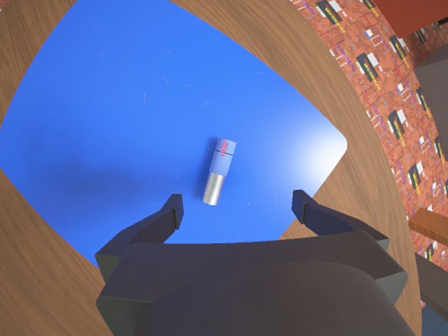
**What's the 3D distance the spot at pixel (330, 44) to the battery at (218, 171)?**
Estimated: 107.8cm.

**What's the camera's distance to the spot at pixel (392, 66)?**
The spot at pixel (392, 66) sits about 93.1cm away.

**Quick one: depth of the battery at (218, 171)?**
I'd estimate 21.1cm.

**From where this photo was taken, how far away is the spot at pixel (65, 95)?**
21.0cm or so.

**From this vantage point, how far off is the spot at pixel (56, 155)?**
Looks like 21.7cm.

**Is the spot at pixel (143, 114) more distant from the camera than 13cm?**
yes

**depth from camera for the spot at pixel (330, 44)**
It's roughly 90.6cm from the lens.

**From the camera, how far is the spot at pixel (151, 146)?**
Maybe 22.3cm.

